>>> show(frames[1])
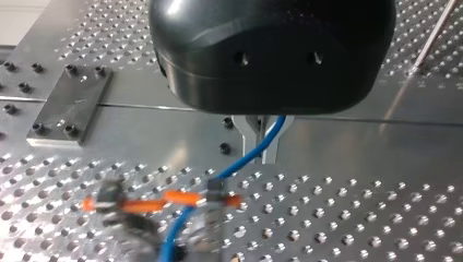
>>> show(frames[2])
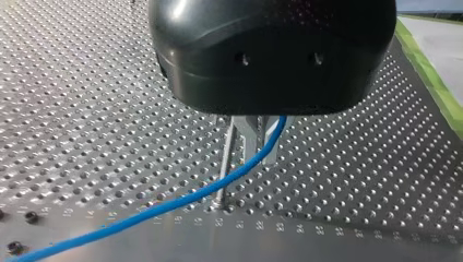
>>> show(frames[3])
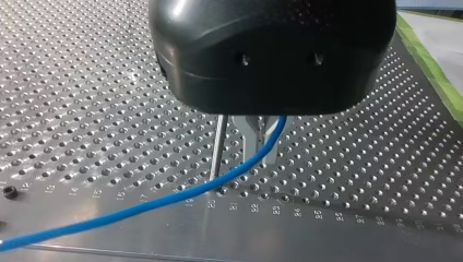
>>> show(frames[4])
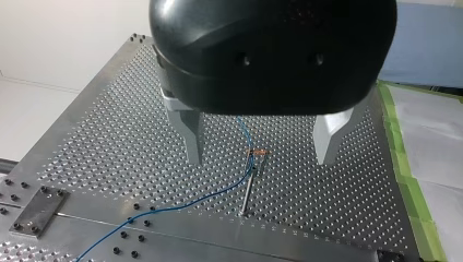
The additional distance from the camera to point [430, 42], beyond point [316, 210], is 44.2cm.
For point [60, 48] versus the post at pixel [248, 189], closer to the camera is the post at pixel [248, 189].
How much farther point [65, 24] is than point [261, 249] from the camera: 104.5cm.
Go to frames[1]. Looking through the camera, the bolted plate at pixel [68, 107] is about 32.0cm away.
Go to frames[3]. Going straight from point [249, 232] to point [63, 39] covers 38.8cm.
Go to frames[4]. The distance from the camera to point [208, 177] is 68.8cm.
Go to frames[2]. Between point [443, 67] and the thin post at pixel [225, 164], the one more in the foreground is the thin post at pixel [225, 164].
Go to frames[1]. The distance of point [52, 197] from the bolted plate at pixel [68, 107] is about 9.4cm.
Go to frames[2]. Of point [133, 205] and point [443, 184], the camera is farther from point [443, 184].
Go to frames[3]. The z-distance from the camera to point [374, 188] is 34.5cm.
